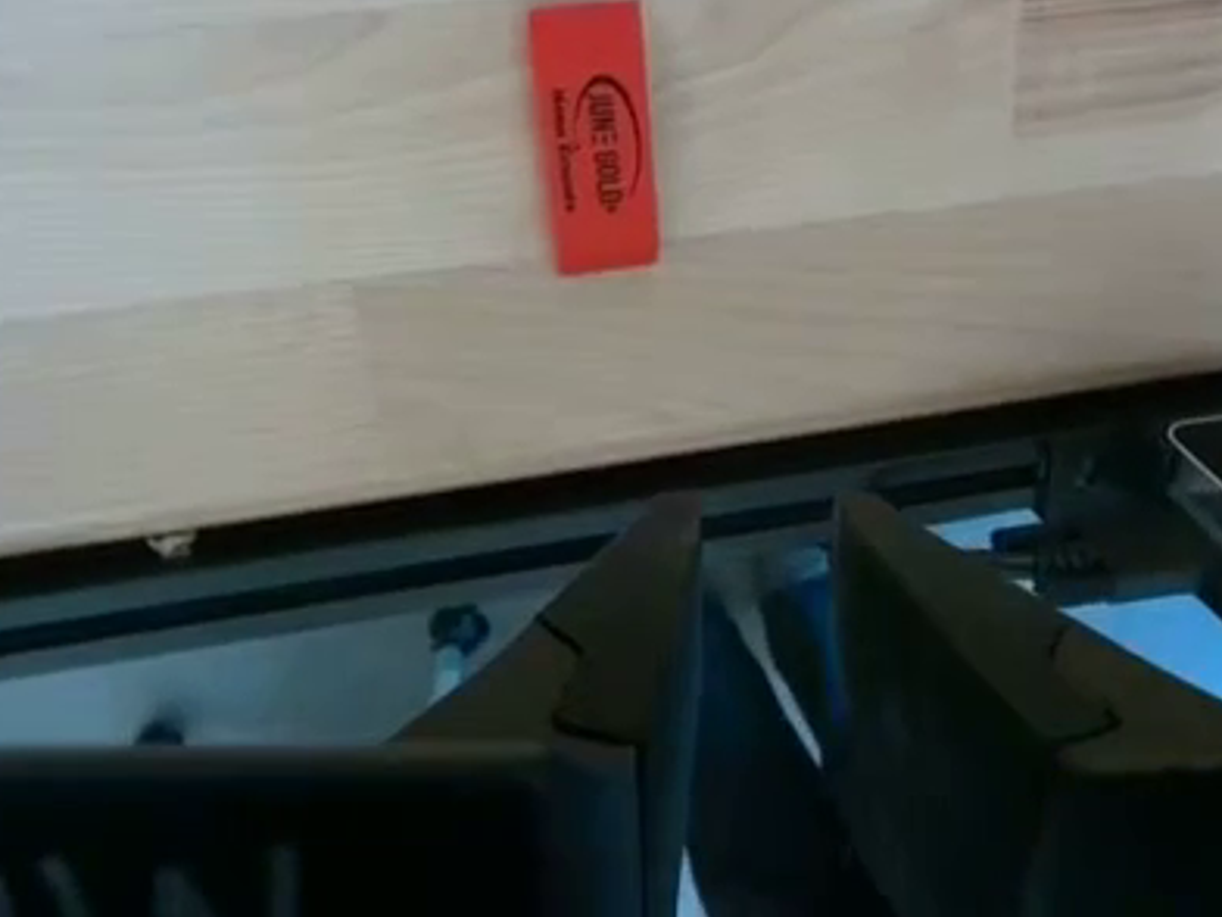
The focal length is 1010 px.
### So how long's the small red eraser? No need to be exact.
49 mm

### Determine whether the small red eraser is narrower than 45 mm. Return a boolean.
true

